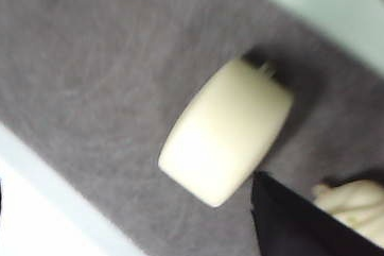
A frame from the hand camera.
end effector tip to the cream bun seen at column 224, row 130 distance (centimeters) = 8.8
